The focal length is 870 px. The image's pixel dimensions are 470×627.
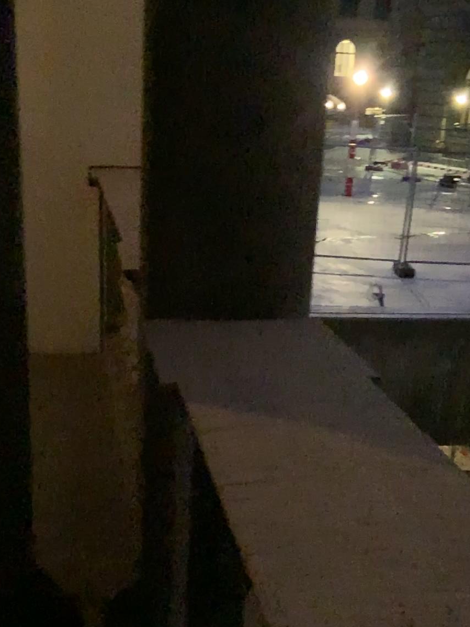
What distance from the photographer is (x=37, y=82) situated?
444 centimetres

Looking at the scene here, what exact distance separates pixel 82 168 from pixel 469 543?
3836 mm

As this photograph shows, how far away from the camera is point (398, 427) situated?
1.31m

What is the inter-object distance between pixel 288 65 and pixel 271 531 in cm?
114

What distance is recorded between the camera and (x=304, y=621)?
2.66 ft

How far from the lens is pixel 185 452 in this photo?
6.23 ft

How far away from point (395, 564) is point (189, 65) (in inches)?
48.2

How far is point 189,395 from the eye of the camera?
138 centimetres

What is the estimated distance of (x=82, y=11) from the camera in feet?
14.4

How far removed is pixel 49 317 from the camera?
4660 millimetres

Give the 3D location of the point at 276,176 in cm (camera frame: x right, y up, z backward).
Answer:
(9, 29, -189)

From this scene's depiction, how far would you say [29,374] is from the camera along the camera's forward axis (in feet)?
14.3

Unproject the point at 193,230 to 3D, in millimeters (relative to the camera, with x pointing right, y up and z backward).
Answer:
(-89, 178, -1902)

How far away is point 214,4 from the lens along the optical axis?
1.78 meters

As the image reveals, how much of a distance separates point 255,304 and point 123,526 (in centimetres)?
132

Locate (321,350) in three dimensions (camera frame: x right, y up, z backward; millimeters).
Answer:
(167, -70, -1688)
